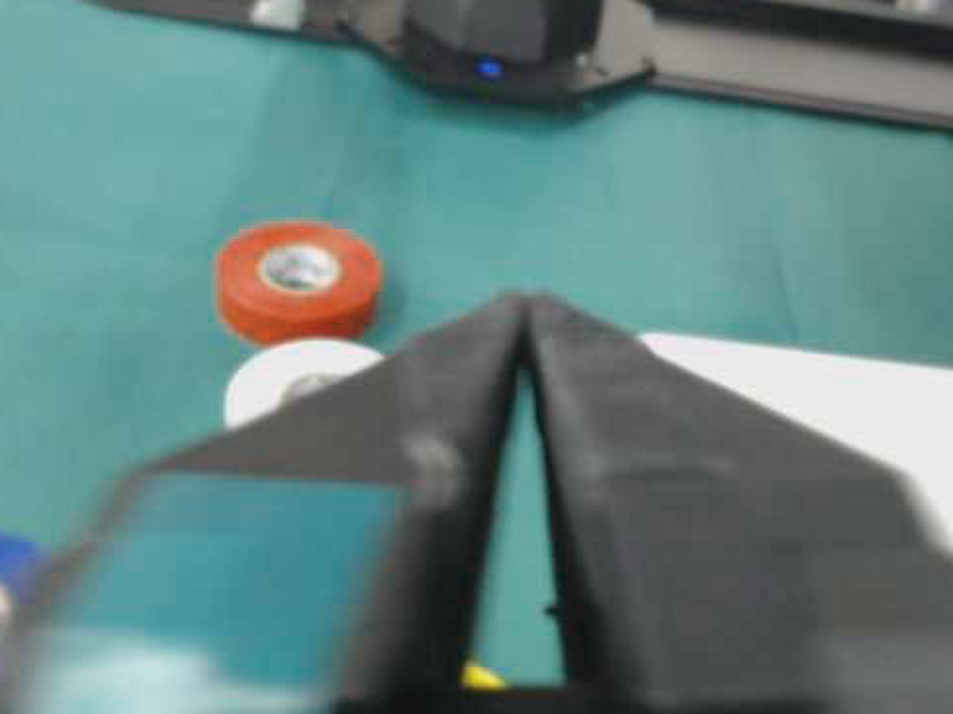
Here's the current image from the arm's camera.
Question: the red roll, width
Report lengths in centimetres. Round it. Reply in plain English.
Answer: It measures about 7 cm.

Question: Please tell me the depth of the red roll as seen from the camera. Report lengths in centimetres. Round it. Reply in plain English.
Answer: Estimated at 58 cm.

